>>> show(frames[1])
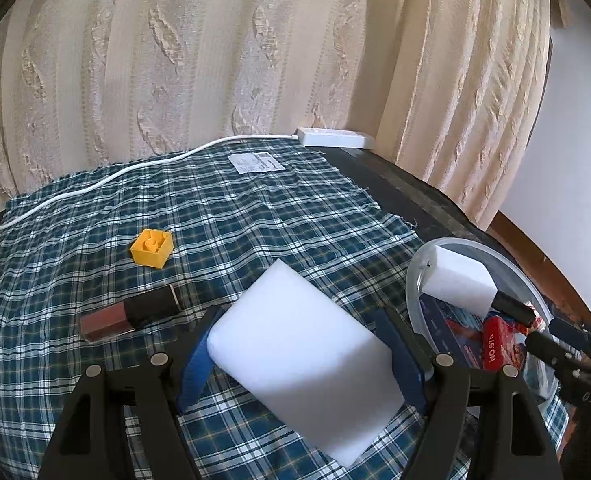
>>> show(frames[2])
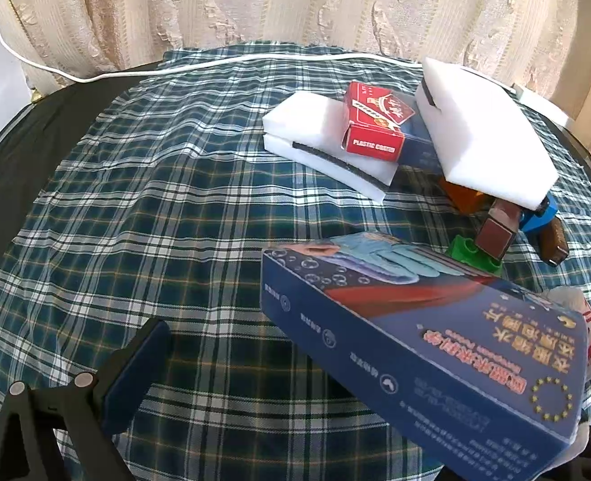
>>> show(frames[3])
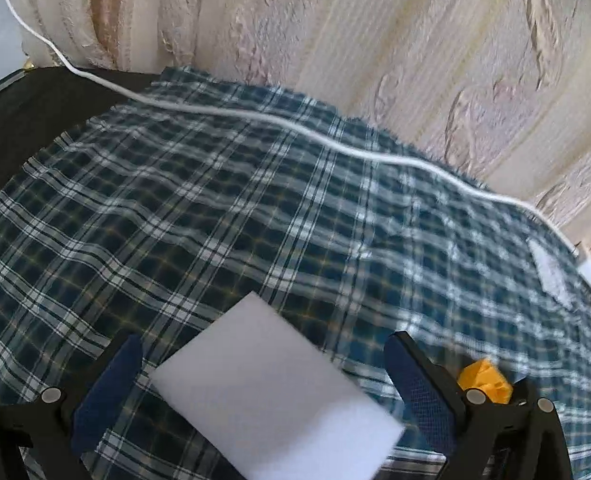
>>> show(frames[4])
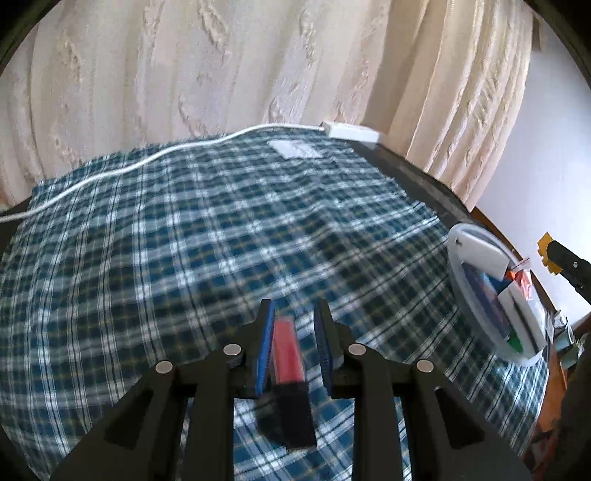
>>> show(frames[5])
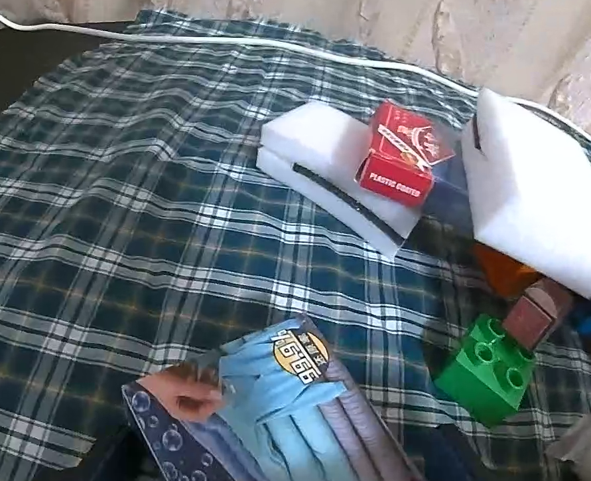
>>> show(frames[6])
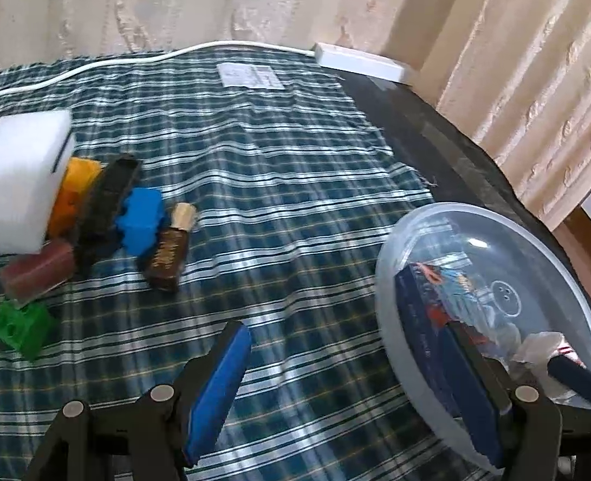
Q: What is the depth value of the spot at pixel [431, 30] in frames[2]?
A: 30.9 centimetres.
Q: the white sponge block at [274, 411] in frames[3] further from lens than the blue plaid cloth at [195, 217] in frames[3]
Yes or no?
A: No.
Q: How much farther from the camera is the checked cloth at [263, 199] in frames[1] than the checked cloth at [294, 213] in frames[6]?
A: 5.6 centimetres.
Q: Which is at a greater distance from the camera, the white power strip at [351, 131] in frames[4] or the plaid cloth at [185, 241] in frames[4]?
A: The white power strip.
